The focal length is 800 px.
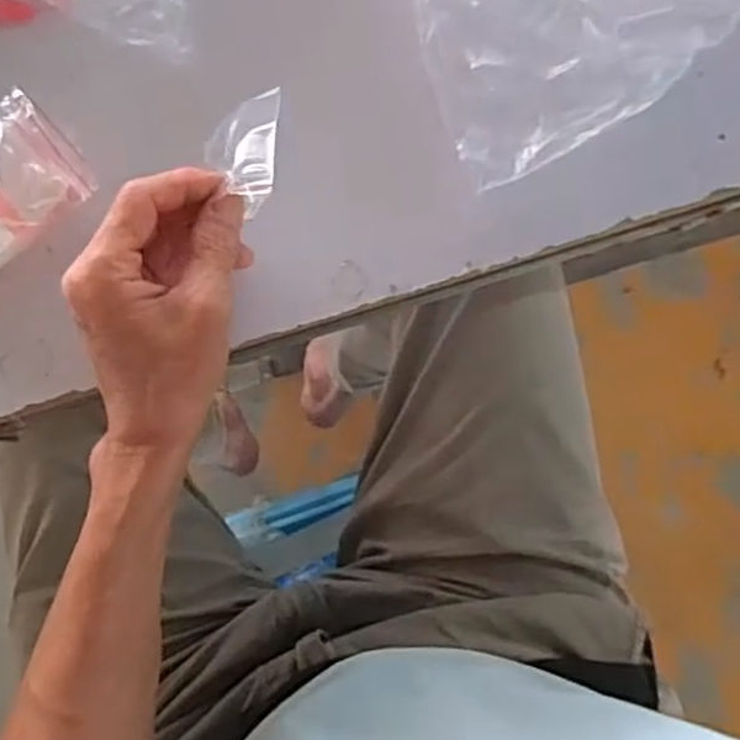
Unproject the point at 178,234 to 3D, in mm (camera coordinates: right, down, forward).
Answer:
(-94, -66, 375)

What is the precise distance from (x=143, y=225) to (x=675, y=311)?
40.78 inches

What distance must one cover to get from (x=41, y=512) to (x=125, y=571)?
186 mm

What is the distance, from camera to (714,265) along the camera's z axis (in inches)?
48.42

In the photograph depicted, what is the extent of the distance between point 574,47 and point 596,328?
2.703ft

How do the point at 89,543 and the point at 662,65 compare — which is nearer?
the point at 89,543

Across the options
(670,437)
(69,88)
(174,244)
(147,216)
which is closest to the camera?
(147,216)

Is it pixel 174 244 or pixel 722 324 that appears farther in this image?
pixel 722 324

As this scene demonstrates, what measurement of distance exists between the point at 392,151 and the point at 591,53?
0.135 m

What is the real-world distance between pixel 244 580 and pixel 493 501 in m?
0.189

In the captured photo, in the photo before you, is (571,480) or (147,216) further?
(571,480)

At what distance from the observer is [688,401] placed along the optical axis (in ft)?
4.095

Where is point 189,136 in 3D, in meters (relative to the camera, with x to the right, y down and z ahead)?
(-0.106, -0.135, 0.445)

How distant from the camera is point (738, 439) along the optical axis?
126.2cm

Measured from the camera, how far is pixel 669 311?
123.3 cm

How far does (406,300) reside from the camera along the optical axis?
0.426 m

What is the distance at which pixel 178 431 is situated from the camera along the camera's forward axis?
351 millimetres

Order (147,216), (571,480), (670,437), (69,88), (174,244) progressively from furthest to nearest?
1. (670,437)
2. (571,480)
3. (69,88)
4. (174,244)
5. (147,216)

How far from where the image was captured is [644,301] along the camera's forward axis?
122.1cm

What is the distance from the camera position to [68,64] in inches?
16.34

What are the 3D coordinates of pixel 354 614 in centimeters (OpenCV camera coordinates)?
(-1.4, 14.9, 50.5)

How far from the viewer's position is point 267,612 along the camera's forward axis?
0.495 metres

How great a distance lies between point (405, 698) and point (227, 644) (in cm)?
13.4
